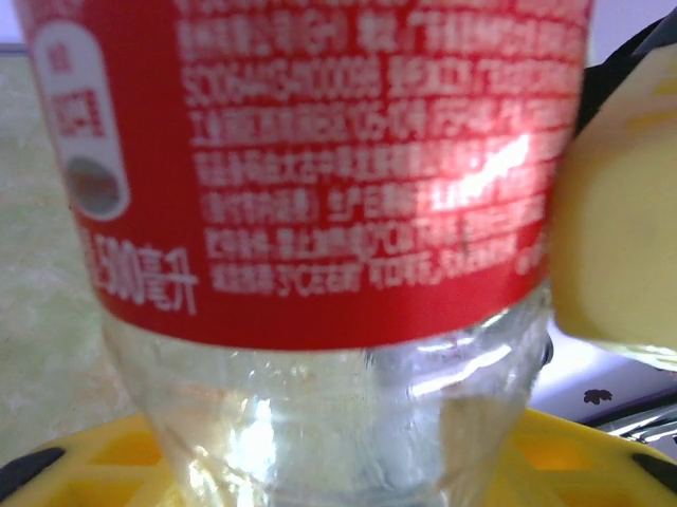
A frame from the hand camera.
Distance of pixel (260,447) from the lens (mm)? 70
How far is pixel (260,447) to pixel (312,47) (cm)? 6.3
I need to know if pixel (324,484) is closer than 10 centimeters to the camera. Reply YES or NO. YES.
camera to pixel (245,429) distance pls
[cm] 7.1
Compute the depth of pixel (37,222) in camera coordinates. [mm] 432
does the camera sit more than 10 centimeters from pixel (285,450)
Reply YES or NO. NO.
